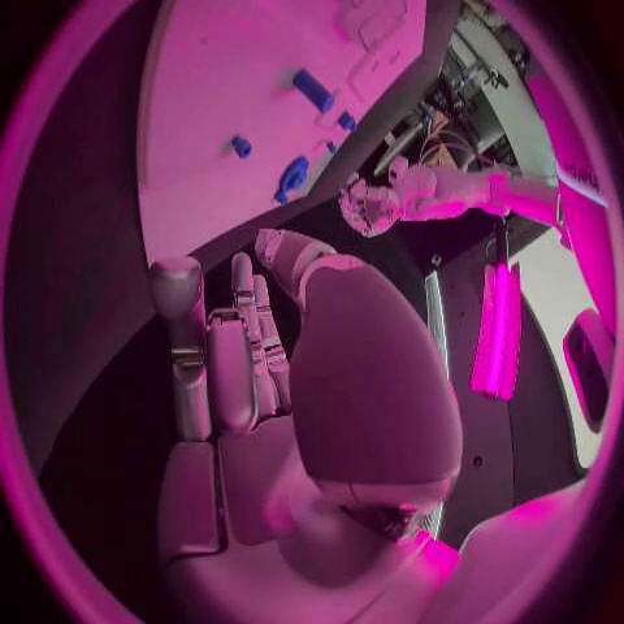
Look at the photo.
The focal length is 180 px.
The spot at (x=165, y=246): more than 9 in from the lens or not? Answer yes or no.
no
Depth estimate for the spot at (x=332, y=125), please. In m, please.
0.227 m or so.
